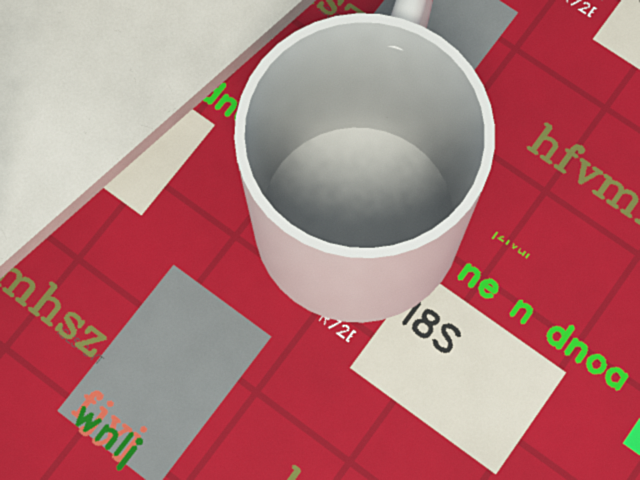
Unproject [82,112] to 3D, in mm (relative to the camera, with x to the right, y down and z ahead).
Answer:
(-91, -49, 448)

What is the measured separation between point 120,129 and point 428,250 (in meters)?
0.148

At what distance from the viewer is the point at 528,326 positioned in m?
0.435

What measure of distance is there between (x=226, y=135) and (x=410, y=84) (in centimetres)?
8.8

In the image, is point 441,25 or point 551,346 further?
point 441,25

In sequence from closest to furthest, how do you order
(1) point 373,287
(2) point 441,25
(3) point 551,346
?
1. (1) point 373,287
2. (3) point 551,346
3. (2) point 441,25

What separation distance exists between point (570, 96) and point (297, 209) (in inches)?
4.59

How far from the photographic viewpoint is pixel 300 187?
445mm

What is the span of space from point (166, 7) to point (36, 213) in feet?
0.314

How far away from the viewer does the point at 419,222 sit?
0.441m

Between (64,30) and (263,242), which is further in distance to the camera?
(64,30)

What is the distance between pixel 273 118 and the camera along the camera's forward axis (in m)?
0.400

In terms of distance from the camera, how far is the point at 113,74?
1.483 feet

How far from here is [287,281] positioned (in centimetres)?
41.3

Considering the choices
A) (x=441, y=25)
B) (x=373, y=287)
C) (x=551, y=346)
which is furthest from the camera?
(x=441, y=25)

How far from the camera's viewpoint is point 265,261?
427mm

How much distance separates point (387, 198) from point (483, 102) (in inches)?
3.73

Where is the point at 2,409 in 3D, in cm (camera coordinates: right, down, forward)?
(-11.6, 6.2, 42.8)

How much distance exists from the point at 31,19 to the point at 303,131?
0.118 meters

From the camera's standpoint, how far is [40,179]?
441mm

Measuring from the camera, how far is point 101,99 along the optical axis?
44.9 cm

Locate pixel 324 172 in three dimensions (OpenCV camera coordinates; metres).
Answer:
(0.002, -0.026, 0.447)
